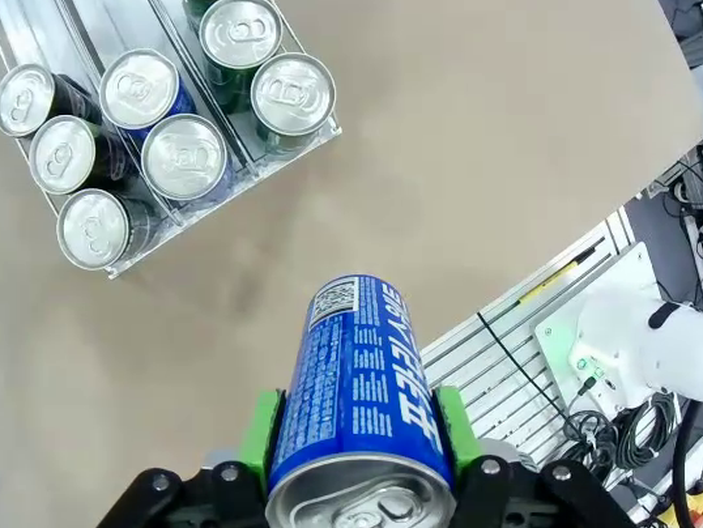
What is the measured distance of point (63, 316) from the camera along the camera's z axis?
38.6 centimetres

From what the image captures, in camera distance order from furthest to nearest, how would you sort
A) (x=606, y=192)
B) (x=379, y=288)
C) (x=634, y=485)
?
(x=634, y=485) > (x=606, y=192) > (x=379, y=288)

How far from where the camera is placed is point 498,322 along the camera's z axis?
0.621 meters

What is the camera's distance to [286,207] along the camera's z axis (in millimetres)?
420

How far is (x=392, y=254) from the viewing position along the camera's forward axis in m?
0.445

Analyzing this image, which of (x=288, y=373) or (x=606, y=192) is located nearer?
(x=288, y=373)

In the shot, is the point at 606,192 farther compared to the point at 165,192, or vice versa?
the point at 606,192

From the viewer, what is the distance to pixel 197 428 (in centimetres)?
42.5

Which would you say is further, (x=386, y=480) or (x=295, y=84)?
(x=295, y=84)

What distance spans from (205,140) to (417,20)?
0.904 ft

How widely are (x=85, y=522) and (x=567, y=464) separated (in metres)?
0.521

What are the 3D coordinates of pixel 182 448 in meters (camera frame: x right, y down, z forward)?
(-0.169, 0.183, 0.423)

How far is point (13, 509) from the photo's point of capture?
38.7 cm

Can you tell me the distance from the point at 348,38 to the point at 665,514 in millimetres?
977

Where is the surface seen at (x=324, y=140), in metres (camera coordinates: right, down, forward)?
(-0.024, -0.111, 0.413)

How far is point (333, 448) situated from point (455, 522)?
32mm

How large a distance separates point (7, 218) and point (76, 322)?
122 millimetres

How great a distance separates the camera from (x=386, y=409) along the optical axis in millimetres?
116

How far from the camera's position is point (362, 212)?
43.4cm

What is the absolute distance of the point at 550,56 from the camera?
457 mm

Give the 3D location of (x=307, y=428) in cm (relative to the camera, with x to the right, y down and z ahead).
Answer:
(-1.1, 4.1, 11.2)

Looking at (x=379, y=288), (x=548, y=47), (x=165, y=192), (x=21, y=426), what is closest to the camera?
(x=379, y=288)

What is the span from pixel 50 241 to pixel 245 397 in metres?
0.239
